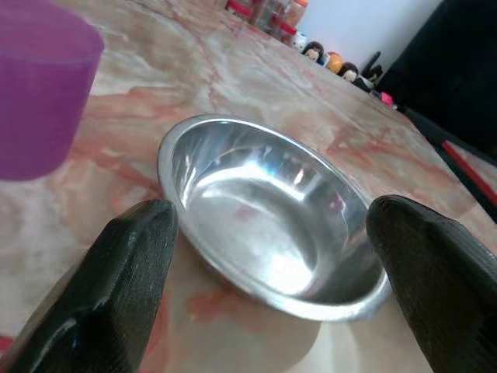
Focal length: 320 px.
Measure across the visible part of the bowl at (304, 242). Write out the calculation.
True size ~ 16.6 cm
Edges: (168, 134), (382, 303)
Size in pixels = sqrt((382 - 168)**2 + (303 - 134)**2) = 273 px
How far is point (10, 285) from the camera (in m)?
0.138
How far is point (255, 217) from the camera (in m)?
0.245
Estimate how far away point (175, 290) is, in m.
0.172
